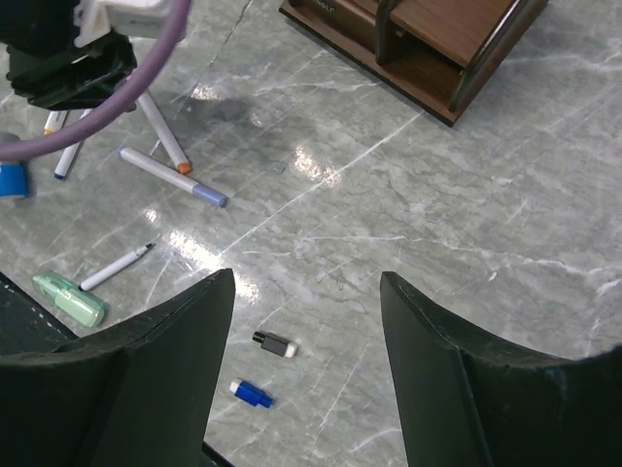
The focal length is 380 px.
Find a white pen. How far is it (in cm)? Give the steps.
Location: (132, 257)
Edges: (80, 289), (153, 244)
Apparent size = √((153 − 80)² + (289 − 244)²) = 86 px
Actual size ≈ 8.7 cm
Depth = focal length × actual size ÷ apparent size = 380 × 8.7 ÷ 86 = 38.4 cm
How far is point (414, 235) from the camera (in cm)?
34.5
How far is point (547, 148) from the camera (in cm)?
33.4
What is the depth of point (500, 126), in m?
0.341
